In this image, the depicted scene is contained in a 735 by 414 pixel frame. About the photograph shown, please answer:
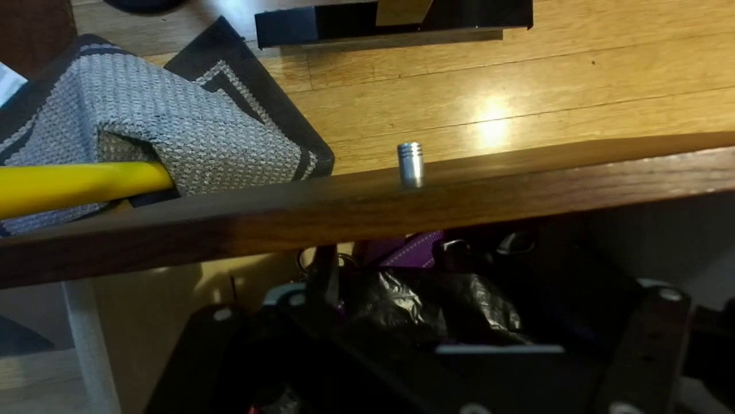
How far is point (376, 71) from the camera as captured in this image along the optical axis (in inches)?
42.37

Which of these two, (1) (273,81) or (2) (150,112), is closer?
(2) (150,112)

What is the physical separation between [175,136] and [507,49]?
0.824m

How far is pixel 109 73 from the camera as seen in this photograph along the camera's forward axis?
94.6cm

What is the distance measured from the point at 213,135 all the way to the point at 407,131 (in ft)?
1.568

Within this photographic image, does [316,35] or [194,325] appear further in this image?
[316,35]

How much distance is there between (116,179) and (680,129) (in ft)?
4.376

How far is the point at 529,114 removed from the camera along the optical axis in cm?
110.3

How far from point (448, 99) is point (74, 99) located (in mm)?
887

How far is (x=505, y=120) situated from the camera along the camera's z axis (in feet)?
3.620

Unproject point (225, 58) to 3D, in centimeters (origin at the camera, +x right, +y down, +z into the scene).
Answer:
(-36.3, -38.1, 106.3)

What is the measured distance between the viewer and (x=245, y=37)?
105.7cm

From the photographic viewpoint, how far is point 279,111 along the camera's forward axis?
1072mm

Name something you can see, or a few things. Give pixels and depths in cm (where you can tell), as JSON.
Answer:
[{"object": "shiny black bag", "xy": [402, 298]}, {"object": "silver knob", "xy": [411, 167]}, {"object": "purple strap", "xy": [411, 249]}, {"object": "grey mat", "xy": [172, 120], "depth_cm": 87.1}]

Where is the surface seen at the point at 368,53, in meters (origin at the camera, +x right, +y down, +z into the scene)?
(-0.002, -0.396, 1.070)

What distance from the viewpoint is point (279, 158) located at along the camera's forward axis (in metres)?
0.991

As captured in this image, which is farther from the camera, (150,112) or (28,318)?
(28,318)

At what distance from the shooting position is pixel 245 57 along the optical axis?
3.490ft
